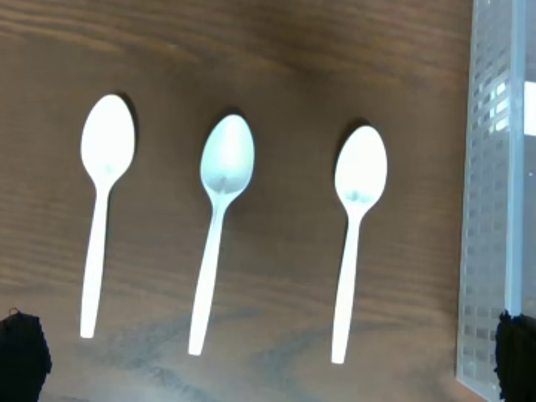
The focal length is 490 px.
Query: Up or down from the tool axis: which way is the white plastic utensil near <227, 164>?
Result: down
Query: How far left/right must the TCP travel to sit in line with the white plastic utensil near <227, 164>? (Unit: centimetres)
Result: left by 2.7
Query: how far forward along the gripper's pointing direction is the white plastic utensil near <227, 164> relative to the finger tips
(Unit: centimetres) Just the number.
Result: 24.1
